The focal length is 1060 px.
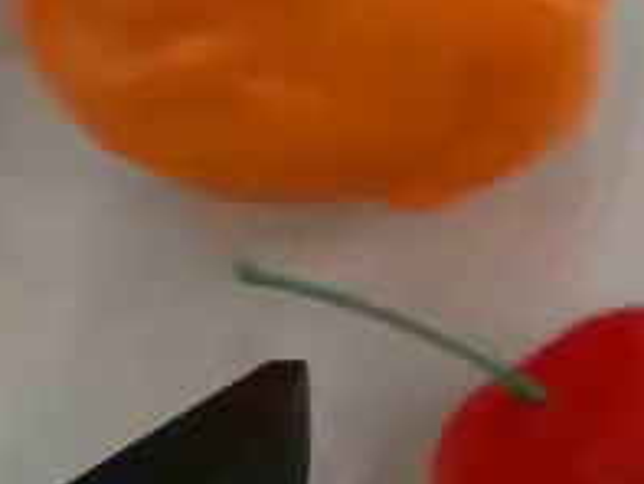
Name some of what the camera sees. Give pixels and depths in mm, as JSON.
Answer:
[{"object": "small red plastic cherry", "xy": [599, 482], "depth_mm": 109}]

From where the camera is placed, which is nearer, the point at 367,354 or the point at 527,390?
the point at 527,390

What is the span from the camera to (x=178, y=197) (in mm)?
162

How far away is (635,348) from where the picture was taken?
0.383 ft

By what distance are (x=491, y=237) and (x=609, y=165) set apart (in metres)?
0.021

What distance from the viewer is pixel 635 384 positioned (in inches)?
4.47

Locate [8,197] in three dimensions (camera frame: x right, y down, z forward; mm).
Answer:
(-45, -7, 166)

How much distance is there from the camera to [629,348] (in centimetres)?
11.7

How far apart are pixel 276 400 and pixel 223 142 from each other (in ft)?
0.121

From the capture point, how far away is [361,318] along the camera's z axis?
5.98 inches

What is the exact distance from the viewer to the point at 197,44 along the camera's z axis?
0.114m

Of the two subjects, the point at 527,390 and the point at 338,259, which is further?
the point at 338,259

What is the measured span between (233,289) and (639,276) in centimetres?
5.8

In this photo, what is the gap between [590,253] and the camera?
0.494ft

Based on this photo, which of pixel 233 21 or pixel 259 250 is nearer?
pixel 233 21

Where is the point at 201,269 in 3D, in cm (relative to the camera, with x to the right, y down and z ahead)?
(-1.7, 0.4, 15.8)

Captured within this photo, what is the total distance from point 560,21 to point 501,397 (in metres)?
0.042

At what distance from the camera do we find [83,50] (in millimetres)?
118
